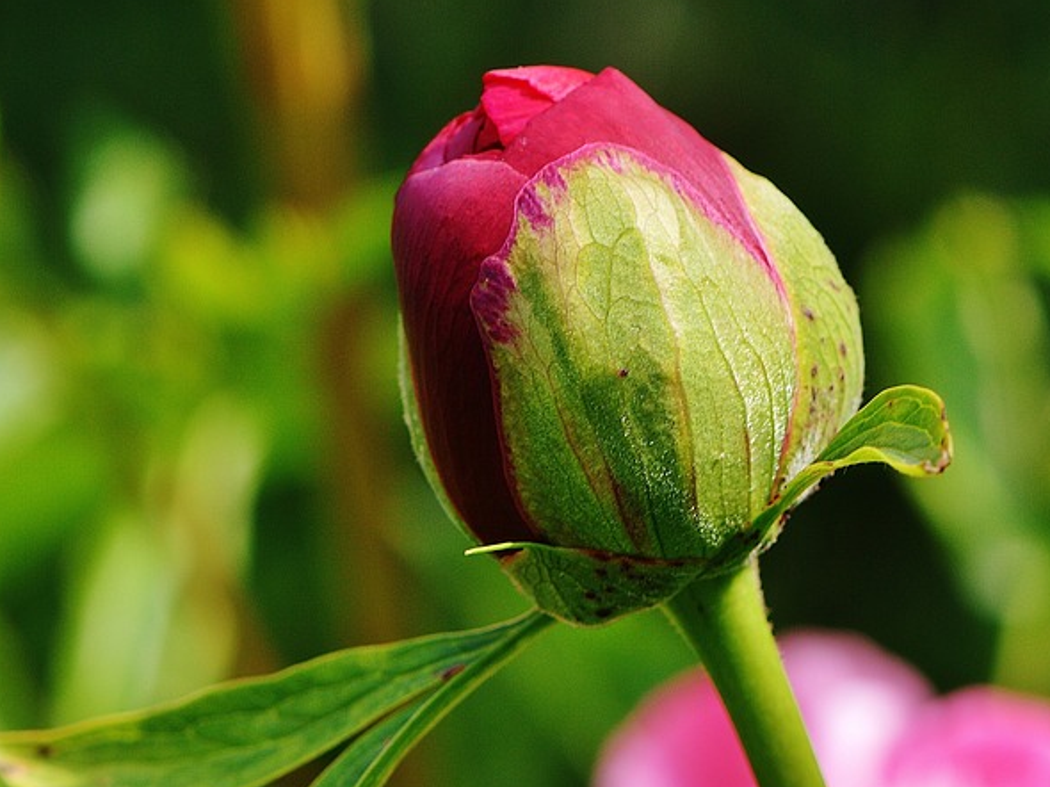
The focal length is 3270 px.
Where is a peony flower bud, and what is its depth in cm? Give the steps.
Pixel: (609, 340)
Opposite edges: (527, 66), (682, 581)
Span in pixels = sqrt((682 - 527)^2 + (581 - 66)^2) = 538 px
Actual span: about 4.2 cm
Depth = focal length * actual span / span in pixels = 3270 * 4.2 / 538 = 25.5 cm
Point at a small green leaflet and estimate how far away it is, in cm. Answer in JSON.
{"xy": [226, 727], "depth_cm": 26.3}
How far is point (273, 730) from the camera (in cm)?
26.1
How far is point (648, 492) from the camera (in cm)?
25.0
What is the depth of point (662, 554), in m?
0.253
